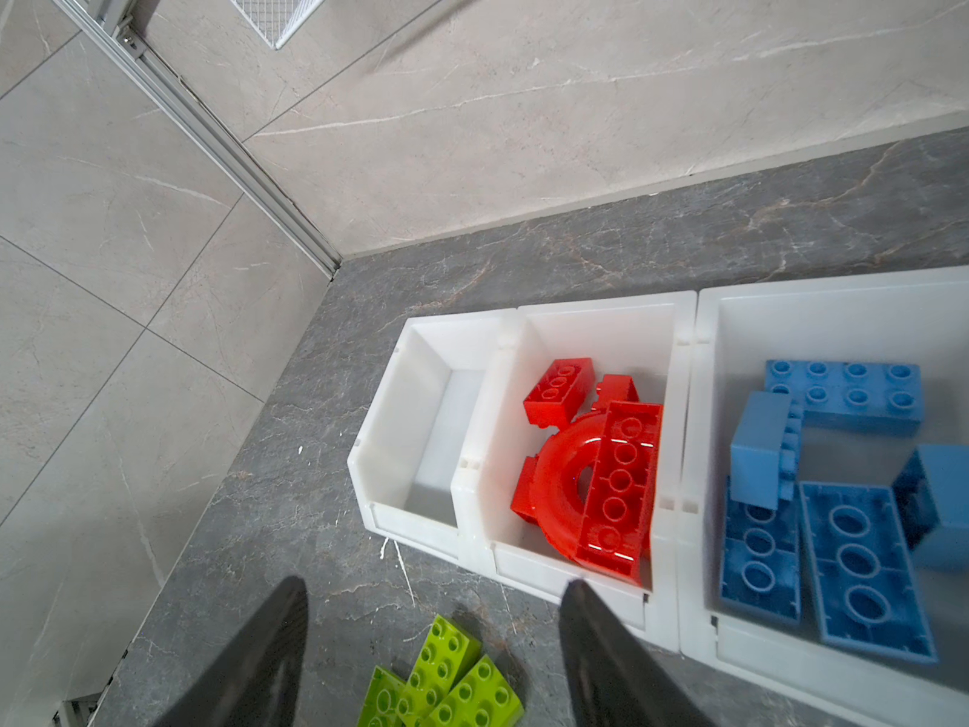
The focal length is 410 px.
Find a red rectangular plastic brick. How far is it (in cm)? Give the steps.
Pixel: (619, 503)
Opposite edges: (608, 572), (636, 403)
Apparent size = sqrt((636 - 608)^2 + (572 - 403)^2) = 171 px
Physical size: about 9.5 cm
Depth = focal length * physical size / apparent size = 410 * 9.5 / 171 = 22.8 cm
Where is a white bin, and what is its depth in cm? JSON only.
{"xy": [909, 329], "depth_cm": 20.0}
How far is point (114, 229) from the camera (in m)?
0.565
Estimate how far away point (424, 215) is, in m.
0.612
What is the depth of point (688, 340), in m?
0.229
